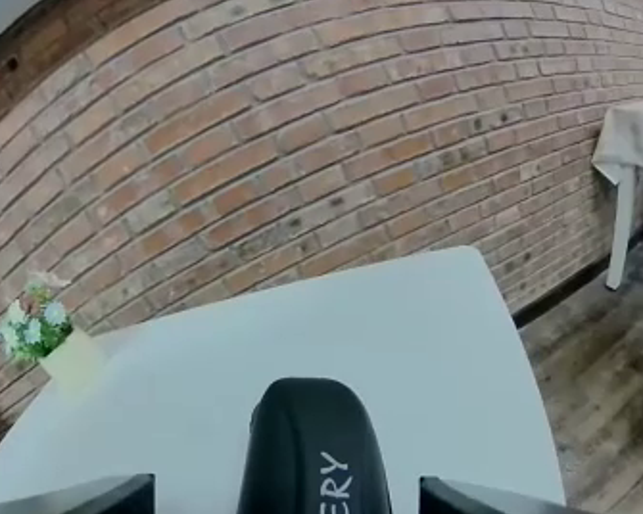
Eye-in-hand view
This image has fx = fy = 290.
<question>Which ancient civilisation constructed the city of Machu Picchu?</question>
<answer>The Inca civilisation</answer>
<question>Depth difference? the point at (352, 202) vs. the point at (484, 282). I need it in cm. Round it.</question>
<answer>47</answer>
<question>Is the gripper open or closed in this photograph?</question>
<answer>The gripper is open.</answer>
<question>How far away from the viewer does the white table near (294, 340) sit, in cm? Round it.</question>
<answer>28</answer>
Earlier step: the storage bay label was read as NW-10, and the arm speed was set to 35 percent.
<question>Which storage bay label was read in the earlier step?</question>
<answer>The storage bay label was read as NW-10.</answer>
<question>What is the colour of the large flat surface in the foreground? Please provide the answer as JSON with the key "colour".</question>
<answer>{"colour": "white"}</answer>
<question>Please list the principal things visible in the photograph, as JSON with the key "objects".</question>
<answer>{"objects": ["table", "black rounded object with lettering", "potted flowers", "brick wall", "wooden floor", "pale cloth over a white-legged piece of furniture", "gripper fingers"]}</answer>
